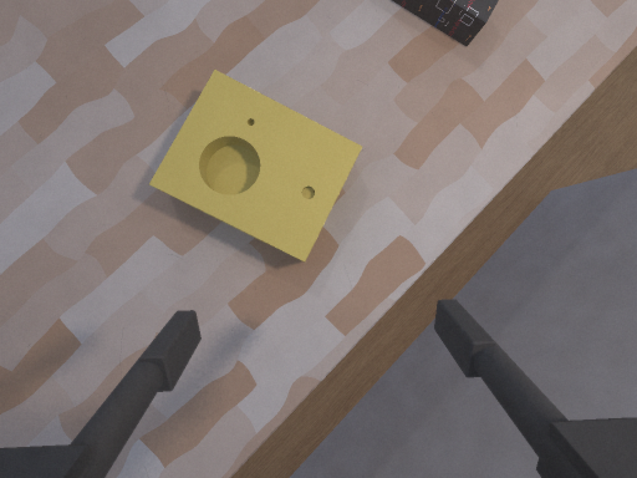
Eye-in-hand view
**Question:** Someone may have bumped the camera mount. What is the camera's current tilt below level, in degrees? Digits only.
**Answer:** 84

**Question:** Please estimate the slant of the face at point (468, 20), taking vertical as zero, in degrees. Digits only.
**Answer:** 1

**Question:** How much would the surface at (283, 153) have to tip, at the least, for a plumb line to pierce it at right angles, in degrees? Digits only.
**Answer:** 0

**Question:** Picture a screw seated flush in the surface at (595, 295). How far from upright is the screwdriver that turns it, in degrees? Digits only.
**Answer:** 90

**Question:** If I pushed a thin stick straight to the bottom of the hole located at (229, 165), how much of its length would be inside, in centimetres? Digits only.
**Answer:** 1.6

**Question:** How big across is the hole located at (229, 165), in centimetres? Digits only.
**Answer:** 4.3

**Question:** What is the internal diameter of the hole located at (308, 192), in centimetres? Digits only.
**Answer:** 0.9

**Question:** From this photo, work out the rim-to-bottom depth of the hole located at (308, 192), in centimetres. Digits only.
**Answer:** 0.4

